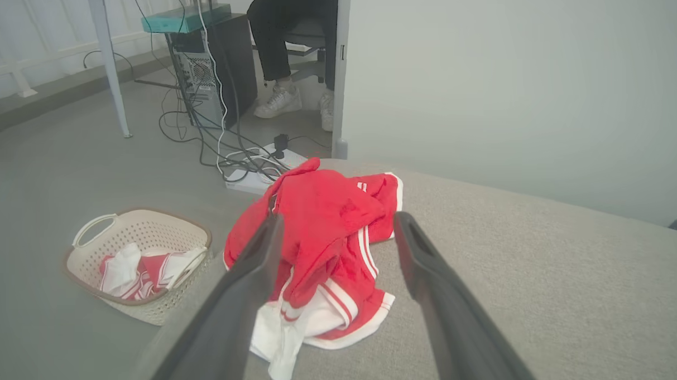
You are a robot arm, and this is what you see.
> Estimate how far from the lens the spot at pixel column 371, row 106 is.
786 mm.
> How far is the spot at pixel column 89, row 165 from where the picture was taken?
1184 mm.
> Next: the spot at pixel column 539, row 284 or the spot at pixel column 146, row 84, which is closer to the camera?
The spot at pixel column 539, row 284.
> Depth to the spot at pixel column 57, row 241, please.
849 mm.
